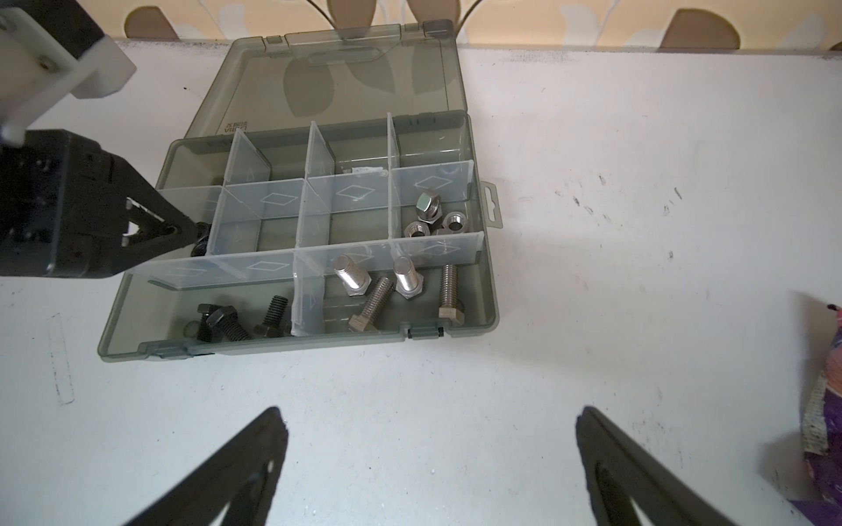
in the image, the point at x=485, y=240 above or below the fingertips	above
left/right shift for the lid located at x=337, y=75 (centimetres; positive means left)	+12.2
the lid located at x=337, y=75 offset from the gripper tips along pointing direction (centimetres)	39.2
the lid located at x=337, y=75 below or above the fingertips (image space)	above
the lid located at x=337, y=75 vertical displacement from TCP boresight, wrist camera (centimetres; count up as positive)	+11.8
